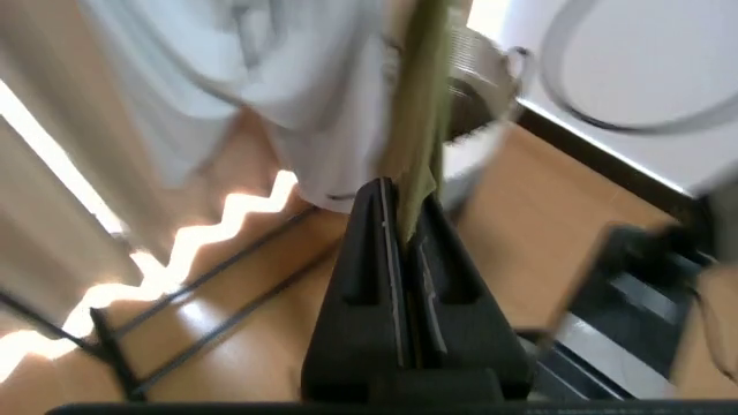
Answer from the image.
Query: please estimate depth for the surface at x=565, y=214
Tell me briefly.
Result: About 123.4 centimeters from the camera.
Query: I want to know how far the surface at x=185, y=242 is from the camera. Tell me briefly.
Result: Its depth is about 112.6 centimeters.
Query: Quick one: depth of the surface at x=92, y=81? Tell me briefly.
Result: 70.0 centimeters.
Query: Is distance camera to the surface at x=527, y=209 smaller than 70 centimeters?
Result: no
